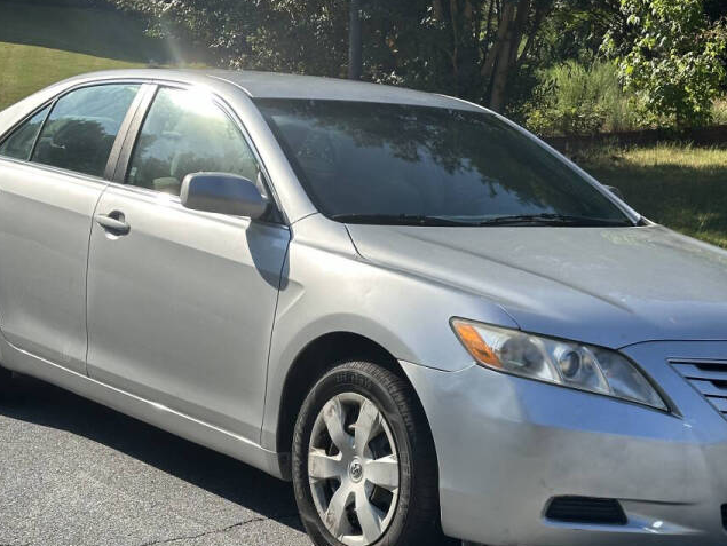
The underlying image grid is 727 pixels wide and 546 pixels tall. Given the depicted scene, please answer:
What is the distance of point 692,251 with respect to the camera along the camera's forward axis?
17.9ft

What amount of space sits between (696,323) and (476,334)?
0.69 meters

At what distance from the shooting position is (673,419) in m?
4.23

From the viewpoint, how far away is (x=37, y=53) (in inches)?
1382

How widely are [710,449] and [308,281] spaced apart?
1508 millimetres

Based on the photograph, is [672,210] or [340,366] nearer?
[340,366]

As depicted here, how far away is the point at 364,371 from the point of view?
184 inches

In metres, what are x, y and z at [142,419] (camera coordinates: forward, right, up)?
(5.78, -0.88, -0.58)

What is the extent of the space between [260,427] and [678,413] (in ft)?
5.17

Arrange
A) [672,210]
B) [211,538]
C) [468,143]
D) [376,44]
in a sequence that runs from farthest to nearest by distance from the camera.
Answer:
[376,44] → [672,210] → [468,143] → [211,538]

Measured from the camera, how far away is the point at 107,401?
234 inches

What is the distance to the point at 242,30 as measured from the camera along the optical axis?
52.9 feet

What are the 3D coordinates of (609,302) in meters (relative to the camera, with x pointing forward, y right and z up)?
(4.52, 0.77, -0.09)

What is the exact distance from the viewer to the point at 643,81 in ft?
70.2

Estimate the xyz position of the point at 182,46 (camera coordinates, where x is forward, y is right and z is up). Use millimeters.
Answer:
(17760, -2191, 2747)

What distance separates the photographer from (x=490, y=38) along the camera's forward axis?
16074 millimetres

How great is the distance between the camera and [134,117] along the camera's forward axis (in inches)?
241

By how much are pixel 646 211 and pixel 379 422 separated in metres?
9.29

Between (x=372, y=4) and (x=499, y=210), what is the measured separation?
9862mm

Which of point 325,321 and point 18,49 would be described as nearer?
point 325,321

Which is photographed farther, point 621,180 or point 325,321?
point 621,180

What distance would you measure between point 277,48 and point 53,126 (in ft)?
32.3

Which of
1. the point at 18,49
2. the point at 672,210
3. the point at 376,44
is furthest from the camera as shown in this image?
the point at 18,49
